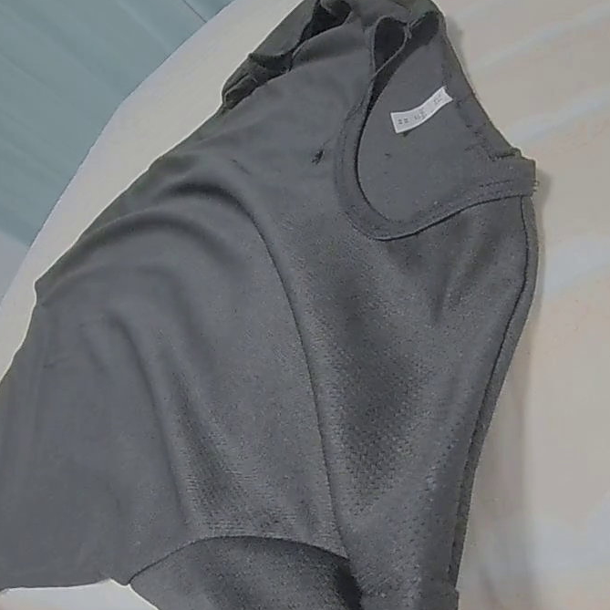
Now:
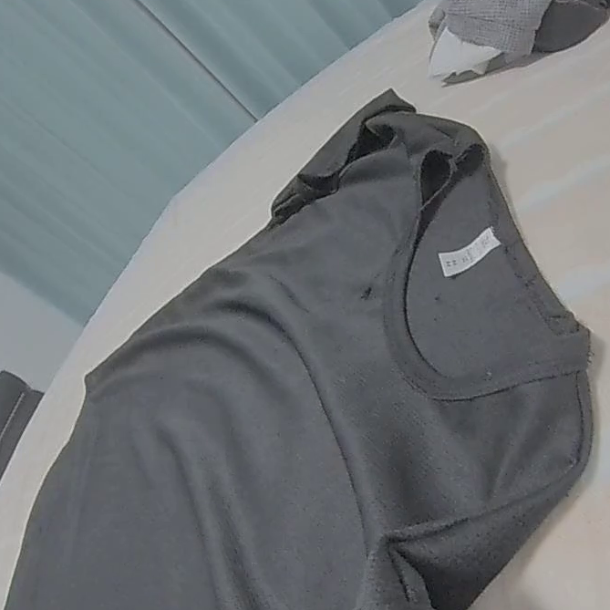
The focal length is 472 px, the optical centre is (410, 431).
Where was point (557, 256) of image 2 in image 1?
[508, 107]
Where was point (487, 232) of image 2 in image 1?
[439, 91]
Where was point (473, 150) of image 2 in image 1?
[428, 18]
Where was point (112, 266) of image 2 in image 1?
[60, 182]
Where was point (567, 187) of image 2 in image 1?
[521, 49]
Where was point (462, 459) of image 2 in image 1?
[407, 283]
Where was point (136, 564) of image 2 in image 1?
[90, 443]
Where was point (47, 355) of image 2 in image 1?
out of view
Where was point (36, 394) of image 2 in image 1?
out of view
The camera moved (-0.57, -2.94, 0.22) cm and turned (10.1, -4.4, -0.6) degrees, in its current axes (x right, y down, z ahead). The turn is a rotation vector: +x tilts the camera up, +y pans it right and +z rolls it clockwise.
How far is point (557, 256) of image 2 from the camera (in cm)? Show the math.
Same point in image 1: (508, 107)
Lens distortion: too large to triangulate
Estimated depth ≈ 18.9 cm
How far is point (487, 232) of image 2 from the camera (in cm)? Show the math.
Same point in image 1: (439, 91)
Lens distortion: too large to triangulate
Estimated depth ≈ 22.1 cm
